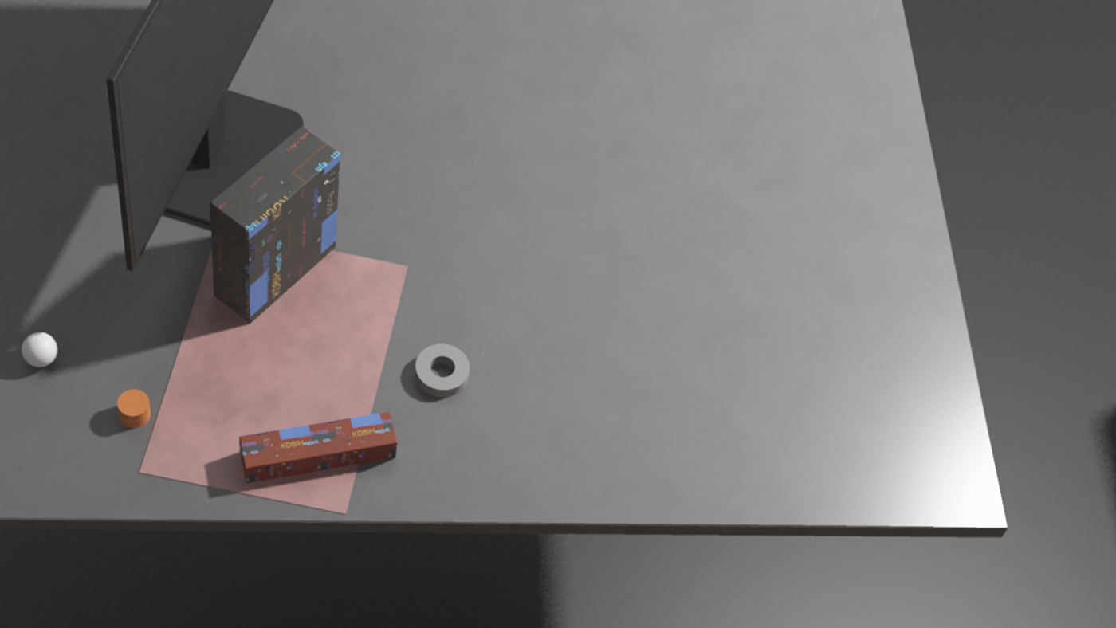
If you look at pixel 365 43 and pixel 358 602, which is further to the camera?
pixel 358 602

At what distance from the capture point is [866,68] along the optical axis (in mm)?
2855

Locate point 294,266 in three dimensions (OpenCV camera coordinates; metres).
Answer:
(-0.339, -0.061, 2.484)

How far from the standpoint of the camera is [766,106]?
2.791 metres

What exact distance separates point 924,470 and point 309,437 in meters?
0.788

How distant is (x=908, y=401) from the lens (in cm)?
254.1

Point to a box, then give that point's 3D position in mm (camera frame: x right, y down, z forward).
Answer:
[317,447], at (-293, 163, 2348)

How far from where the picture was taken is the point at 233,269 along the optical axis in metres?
2.404

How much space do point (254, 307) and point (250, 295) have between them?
0.036 m

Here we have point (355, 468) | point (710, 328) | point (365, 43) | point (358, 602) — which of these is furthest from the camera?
point (358, 602)

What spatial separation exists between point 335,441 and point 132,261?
0.328 meters

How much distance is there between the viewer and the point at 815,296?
2616mm

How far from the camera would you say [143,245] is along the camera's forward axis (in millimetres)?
2356

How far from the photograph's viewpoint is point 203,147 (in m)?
2.557

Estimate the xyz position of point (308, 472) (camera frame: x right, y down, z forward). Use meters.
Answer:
(-0.307, 0.194, 2.369)

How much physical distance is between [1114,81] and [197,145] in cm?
242.1

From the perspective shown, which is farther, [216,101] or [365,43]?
[365,43]

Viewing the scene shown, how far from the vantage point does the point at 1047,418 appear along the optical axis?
12.084ft
